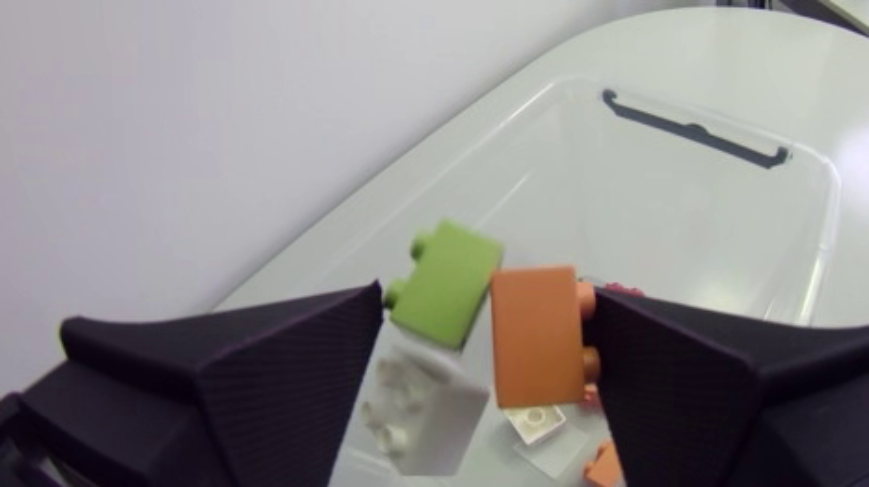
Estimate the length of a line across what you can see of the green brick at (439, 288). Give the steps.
Physical size ~ 2.8 cm
Edge pixels: (417, 334), (469, 230)
Size in pixels = sqrt((469 - 417)**2 + (334 - 230)**2) = 116 px
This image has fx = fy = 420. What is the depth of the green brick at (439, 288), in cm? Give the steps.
Distance = focal length * physical size / size in pixels = 420 * 2.8 / 116 = 10.1 cm
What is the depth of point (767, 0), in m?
1.07
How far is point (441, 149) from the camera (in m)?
0.54
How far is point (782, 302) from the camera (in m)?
0.28
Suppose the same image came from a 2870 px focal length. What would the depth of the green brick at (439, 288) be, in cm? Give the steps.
Distance = focal length * physical size / size in pixels = 2870 * 2.8 / 116 = 69.3 cm
